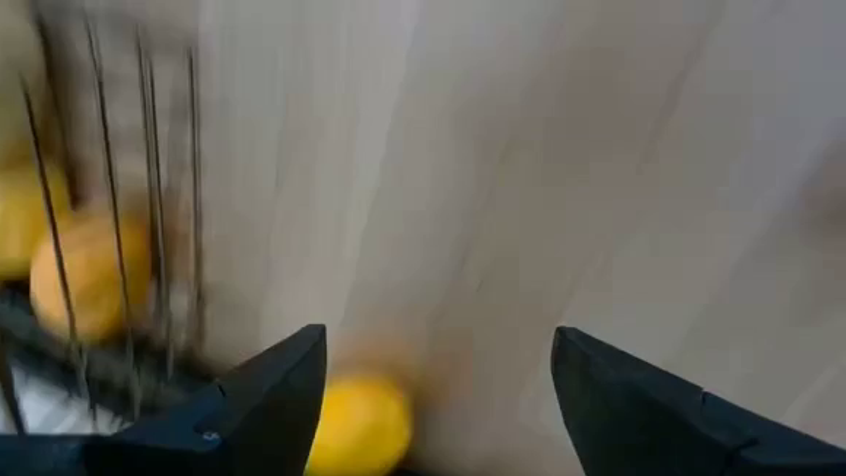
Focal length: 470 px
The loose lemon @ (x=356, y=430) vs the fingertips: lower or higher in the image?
lower

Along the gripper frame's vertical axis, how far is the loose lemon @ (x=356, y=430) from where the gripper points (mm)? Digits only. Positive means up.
-98

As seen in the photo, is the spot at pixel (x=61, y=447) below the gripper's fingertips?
yes

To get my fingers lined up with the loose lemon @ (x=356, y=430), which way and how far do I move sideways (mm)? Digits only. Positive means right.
-24

